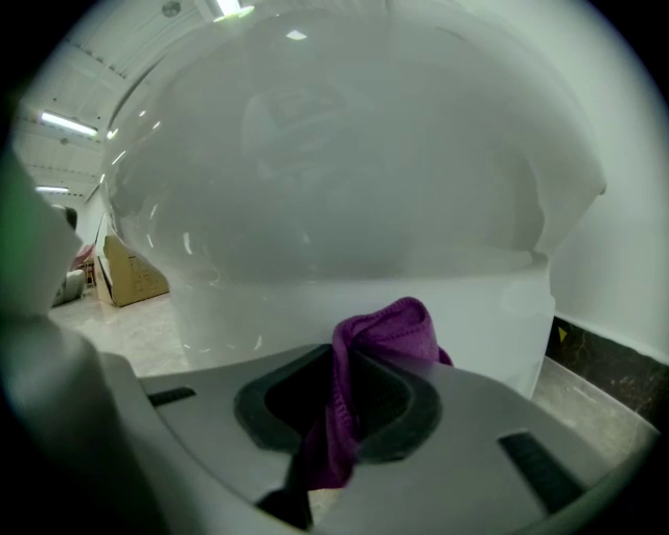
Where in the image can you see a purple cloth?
(387, 328)

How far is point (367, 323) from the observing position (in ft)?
0.35
